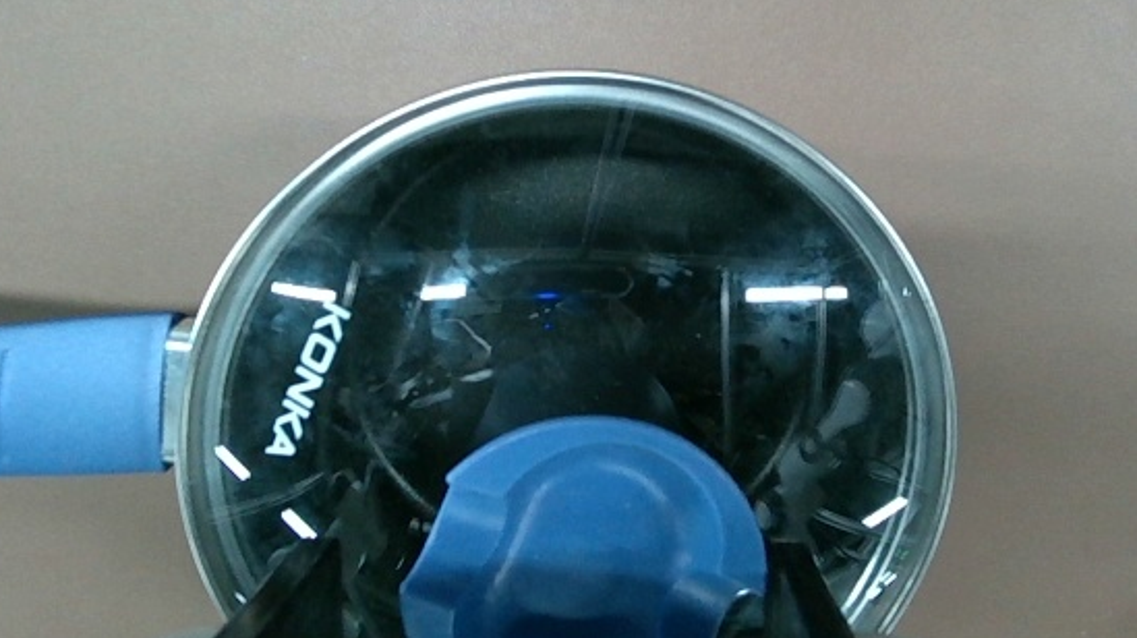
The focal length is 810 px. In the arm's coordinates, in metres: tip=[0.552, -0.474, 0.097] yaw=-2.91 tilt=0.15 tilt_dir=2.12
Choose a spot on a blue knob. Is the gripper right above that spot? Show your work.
Blue knob: at (580, 572)
Spot straight below the gripper: (554, 563)
Offset right in the image ≈ 0.006 m
Offset up in the image ≈ 0.017 m
Image right, in the arm's axes = (cos(yaw), sin(yaw)) = (cos(-2.91), sin(-2.91)) = (-0.973, -0.230)
Image up, in the arm's axes = (-sin(yaw), cos(yaw)) = (0.230, -0.973)
Move = offset right × image right + offset up × image up = 0.006 × (-0.973, -0.230) + 0.017 × (0.230, -0.973) = (-0.002, -0.018) m
Target = tip + move = (0.552, -0.474) + (-0.002, -0.018) = (0.550, -0.492) m
Length of the move = √((-0.002)² + (-0.018)²) = 0.018 m
Lined up (within 0.02 m)? 0.018 < 0.02, so yes
